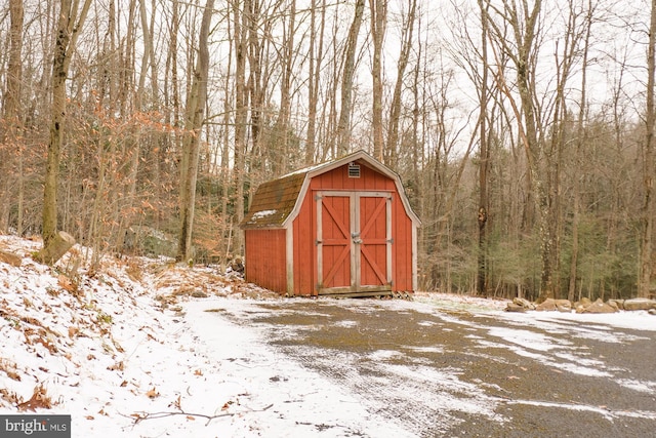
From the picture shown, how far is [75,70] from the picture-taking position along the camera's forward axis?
14.9 m

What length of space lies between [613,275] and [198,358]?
25.3 meters

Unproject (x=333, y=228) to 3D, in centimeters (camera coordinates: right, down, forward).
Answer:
(12, 20, 989)

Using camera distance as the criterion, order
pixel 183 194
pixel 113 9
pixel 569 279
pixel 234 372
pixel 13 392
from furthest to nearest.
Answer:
pixel 569 279 > pixel 113 9 > pixel 183 194 > pixel 234 372 > pixel 13 392

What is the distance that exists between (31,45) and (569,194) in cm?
2684

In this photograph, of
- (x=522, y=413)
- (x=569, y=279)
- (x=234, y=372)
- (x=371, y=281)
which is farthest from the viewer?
(x=569, y=279)

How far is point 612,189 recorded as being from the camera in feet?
83.1

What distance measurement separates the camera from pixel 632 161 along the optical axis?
23.9m

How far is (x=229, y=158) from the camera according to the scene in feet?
63.5

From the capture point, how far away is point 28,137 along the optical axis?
46.9 feet

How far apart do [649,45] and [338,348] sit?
13984 mm

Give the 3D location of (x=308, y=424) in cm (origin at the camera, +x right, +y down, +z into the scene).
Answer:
(-13, 138, 303)

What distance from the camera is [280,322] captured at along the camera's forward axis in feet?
21.9

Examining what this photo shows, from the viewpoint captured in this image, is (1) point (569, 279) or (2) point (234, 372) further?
(1) point (569, 279)

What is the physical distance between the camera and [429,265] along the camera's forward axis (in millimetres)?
23516

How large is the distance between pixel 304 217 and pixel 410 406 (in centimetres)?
652

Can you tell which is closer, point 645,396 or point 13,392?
point 13,392

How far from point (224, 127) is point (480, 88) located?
41.4ft

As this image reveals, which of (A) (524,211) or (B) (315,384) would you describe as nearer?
(B) (315,384)

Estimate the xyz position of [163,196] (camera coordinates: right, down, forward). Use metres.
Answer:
(-7.72, -1.06, 21.09)

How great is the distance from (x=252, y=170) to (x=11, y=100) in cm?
790

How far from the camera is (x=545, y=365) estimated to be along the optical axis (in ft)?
15.0

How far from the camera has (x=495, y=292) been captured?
24484 millimetres
